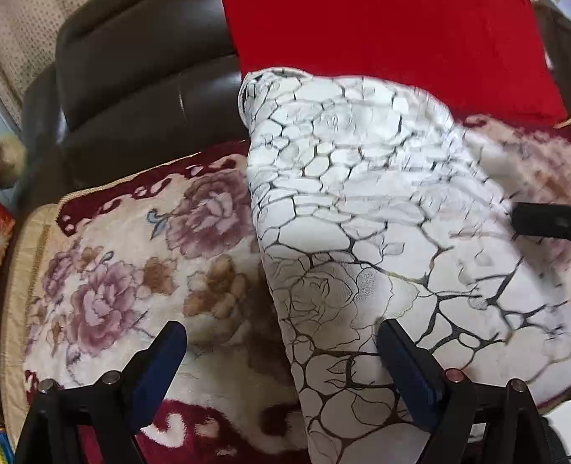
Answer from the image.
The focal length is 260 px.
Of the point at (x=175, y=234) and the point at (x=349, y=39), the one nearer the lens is the point at (x=175, y=234).
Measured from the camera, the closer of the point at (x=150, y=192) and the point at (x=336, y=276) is the point at (x=336, y=276).
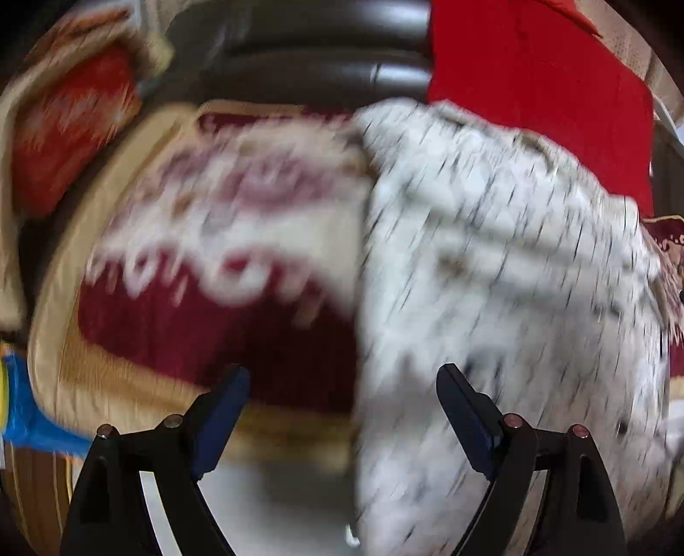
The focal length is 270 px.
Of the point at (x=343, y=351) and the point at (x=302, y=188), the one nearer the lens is the point at (x=343, y=351).
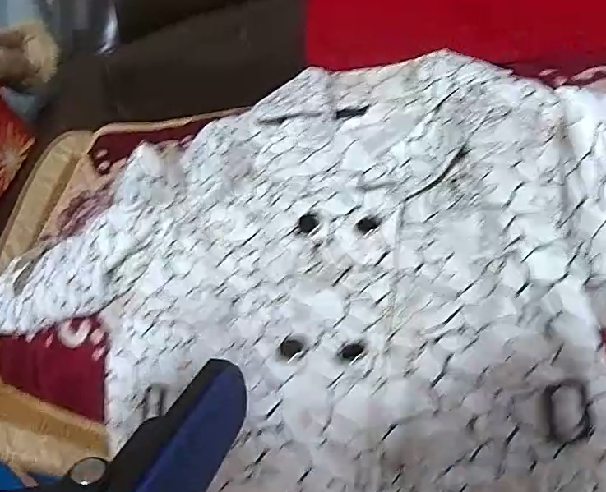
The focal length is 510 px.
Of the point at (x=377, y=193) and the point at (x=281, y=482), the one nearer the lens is the point at (x=281, y=482).
